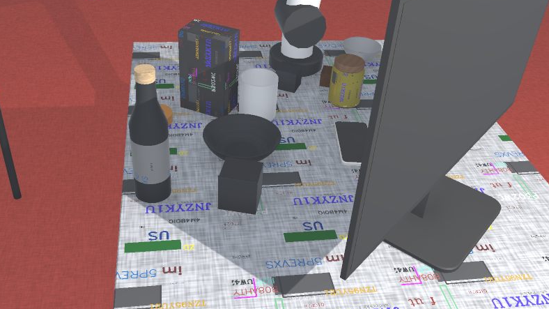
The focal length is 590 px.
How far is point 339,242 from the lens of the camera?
92.4 centimetres

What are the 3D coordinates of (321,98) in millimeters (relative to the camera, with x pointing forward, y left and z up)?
(1283, -102, 121)

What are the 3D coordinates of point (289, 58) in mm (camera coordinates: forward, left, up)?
(1350, -34, 219)

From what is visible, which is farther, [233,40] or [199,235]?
[233,40]

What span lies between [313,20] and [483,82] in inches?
19.81

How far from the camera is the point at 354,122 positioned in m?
1.197

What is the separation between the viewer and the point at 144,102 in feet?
2.867

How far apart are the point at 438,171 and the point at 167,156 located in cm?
42.1

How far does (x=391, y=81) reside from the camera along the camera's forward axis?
585mm

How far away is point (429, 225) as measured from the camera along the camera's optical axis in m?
0.954

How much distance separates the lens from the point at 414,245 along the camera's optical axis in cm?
91.5

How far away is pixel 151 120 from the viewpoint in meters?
0.886

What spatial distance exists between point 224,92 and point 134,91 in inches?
8.86

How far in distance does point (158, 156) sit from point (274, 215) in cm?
20.9

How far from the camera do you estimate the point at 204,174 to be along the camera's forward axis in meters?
1.042

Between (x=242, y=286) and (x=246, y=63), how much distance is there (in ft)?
2.257

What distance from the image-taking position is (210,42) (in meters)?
1.103

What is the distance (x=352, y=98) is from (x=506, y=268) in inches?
19.01

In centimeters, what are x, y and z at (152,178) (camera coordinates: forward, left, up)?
(94.1, 19.4, -3.9)
